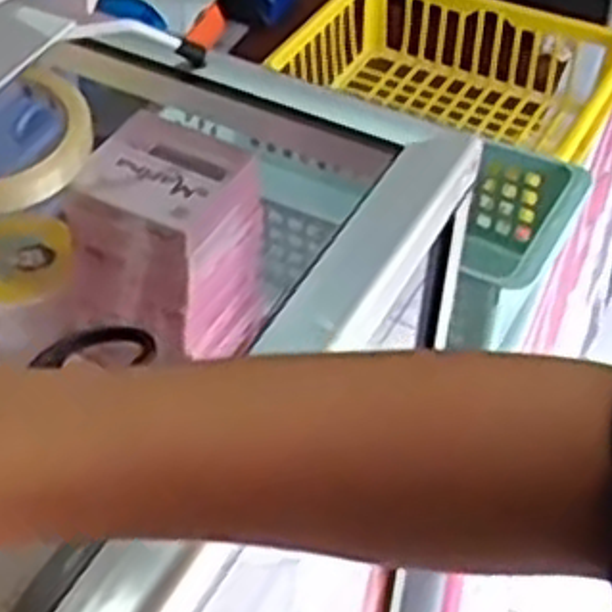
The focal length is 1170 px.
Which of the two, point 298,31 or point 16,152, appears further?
point 298,31

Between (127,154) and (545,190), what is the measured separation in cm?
32.0

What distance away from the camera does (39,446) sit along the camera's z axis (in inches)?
10.98

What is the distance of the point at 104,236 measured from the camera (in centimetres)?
61.2

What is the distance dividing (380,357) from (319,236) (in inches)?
16.46

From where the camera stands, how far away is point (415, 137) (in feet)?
1.81

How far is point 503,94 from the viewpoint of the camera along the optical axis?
972mm

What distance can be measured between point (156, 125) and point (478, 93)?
43.7cm

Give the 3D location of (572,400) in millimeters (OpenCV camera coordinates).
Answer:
(76, 26, 342)

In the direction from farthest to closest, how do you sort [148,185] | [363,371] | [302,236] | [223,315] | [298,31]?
[298,31]
[302,236]
[223,315]
[148,185]
[363,371]

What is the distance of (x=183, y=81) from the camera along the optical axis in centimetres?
57.4

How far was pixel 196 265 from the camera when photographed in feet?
1.93

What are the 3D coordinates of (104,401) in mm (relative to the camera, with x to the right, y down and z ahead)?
(-49, 23, 287)

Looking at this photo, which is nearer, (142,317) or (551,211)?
(142,317)

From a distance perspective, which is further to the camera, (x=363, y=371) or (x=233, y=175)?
(x=233, y=175)

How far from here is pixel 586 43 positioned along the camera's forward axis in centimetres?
94.0

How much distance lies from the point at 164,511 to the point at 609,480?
122 millimetres

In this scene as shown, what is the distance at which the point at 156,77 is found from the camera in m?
0.58

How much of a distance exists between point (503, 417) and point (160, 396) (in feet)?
0.31

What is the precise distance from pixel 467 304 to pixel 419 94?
1.164ft

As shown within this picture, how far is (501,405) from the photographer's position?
33.0 centimetres

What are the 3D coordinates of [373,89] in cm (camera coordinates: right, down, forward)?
(6.0, -19.3, 103.0)

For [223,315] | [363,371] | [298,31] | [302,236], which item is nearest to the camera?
[363,371]
